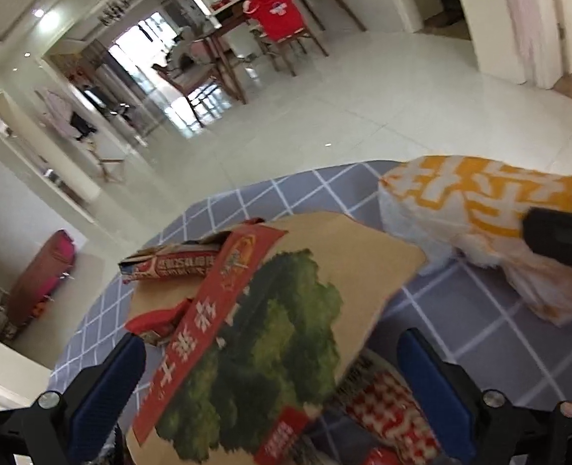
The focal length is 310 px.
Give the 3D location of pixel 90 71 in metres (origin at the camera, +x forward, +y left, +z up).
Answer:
(3.855, 3.161, 2.714)

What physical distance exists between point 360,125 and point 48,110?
3.766 m

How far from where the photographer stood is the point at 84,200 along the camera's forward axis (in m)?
3.429

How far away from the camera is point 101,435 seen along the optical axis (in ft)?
0.209

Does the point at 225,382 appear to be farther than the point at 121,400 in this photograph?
Yes

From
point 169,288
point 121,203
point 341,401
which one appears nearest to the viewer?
point 341,401

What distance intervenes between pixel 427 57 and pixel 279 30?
119.9 centimetres

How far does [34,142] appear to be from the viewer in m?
2.745

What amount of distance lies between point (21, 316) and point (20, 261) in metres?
0.572

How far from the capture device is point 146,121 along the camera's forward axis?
4157 mm

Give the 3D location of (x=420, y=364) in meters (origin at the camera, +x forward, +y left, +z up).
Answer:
(0.089, -0.045, -0.043)

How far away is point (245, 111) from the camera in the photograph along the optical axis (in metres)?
2.434

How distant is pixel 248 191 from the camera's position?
0.265m

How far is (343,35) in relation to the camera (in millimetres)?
2650

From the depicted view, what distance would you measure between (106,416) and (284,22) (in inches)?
106.17

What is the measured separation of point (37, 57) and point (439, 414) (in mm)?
4726

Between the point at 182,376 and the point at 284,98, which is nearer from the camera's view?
the point at 182,376

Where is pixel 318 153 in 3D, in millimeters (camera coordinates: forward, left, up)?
(1525, -165, 397)

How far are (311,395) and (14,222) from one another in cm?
325.4

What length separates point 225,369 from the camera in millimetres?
126

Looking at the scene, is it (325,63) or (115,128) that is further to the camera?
(115,128)

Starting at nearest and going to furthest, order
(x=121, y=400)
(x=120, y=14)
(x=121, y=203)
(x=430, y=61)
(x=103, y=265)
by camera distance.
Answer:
(x=121, y=400) < (x=430, y=61) < (x=103, y=265) < (x=121, y=203) < (x=120, y=14)

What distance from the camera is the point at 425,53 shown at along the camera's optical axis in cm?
169.7
